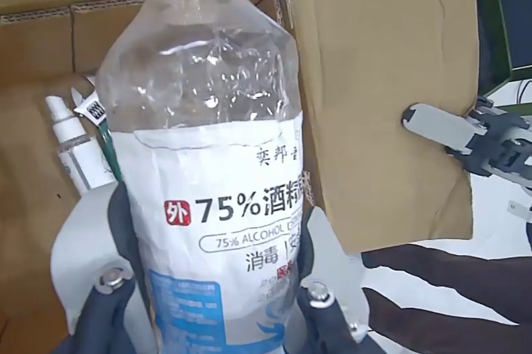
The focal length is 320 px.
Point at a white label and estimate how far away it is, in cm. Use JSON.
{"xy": [215, 195], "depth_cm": 9.4}
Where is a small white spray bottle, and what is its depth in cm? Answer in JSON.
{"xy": [78, 151], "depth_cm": 32.1}
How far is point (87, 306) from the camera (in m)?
0.084
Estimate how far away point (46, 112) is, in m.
0.321
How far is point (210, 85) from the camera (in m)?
0.086
